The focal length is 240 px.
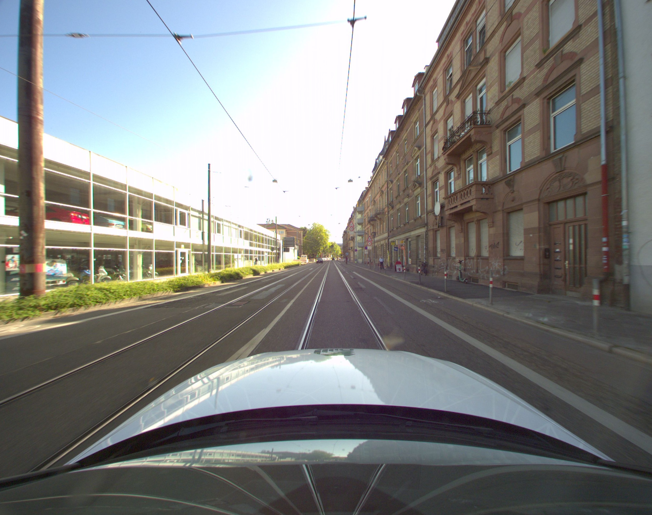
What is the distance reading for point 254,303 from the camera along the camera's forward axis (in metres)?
8.27

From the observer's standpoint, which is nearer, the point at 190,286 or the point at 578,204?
the point at 578,204

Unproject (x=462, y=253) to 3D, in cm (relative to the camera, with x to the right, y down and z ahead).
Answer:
(770, -16, 1424)

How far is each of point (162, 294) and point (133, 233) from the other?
7017 mm

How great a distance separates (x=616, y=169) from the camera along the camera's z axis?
21.4 ft

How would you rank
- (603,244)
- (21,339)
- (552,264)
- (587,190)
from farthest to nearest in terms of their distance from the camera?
(552,264), (587,190), (603,244), (21,339)

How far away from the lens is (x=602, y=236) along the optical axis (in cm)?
676

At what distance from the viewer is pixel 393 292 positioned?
35.9 ft

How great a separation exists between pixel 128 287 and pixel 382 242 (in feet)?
101

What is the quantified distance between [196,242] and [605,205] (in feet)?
81.7

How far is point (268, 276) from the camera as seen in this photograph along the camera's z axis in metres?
20.7

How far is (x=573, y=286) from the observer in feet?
26.5

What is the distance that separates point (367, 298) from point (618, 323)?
6.20m

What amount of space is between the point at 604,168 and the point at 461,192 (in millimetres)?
6048

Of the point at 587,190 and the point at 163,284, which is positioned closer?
the point at 587,190

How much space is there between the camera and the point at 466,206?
1228 centimetres

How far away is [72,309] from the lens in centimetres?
771

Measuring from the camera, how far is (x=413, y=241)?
22543 mm

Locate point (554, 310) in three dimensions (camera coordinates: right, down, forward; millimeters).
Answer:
(5941, 1432, 6482)

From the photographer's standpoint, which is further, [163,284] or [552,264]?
[163,284]

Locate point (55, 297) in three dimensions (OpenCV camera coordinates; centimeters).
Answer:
(-853, 127, 758)

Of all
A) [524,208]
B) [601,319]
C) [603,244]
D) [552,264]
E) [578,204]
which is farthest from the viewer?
[524,208]

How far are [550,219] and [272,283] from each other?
13.3 m
